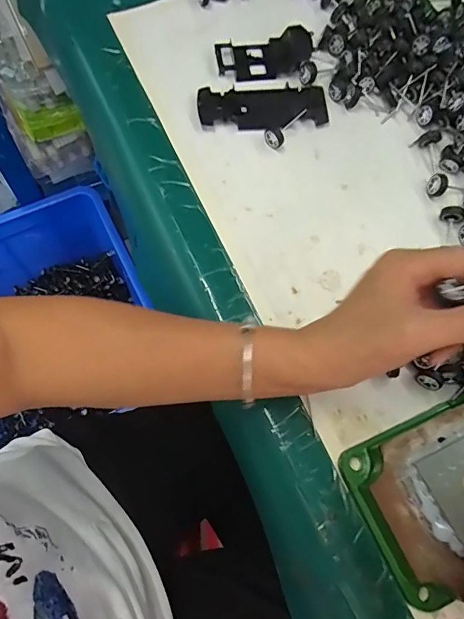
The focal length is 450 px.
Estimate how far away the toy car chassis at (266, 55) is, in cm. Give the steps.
Endpoints: (218, 68), (313, 45)
Physical size ≈ 9.8 cm
Size in the image = sqrt((313 - 218)^2 + (68 - 45)^2) = 98 px
Distance from the camera = focal length * physical size / size in the image = 450 * 9.8 / 98 = 45.0 cm
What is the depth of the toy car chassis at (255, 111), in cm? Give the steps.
Endpoints: (197, 109), (327, 108)
Physical size ≈ 12.6 cm
Size in the image = sqrt((327 - 197)^2 + (109 - 108)^2) = 130 px
Distance from the camera = focal length * physical size / size in the image = 450 * 12.6 / 130 = 43.6 cm
